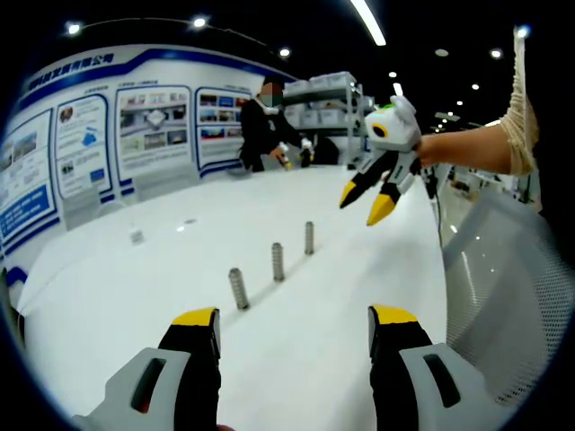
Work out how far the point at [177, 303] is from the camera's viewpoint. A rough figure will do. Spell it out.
Twenty-one centimetres
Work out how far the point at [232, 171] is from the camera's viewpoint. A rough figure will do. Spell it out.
One hundred ten centimetres
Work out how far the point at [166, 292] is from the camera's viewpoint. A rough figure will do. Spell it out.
Twenty-three centimetres
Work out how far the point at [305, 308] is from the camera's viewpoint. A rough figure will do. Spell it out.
Twenty-one centimetres
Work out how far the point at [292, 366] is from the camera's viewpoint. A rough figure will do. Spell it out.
Fourteen centimetres
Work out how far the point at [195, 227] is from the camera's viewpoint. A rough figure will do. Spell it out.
Forty-five centimetres
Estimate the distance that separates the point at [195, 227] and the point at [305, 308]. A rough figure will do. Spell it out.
Thirty-seven centimetres
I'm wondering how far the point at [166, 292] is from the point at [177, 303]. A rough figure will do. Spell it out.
Four centimetres
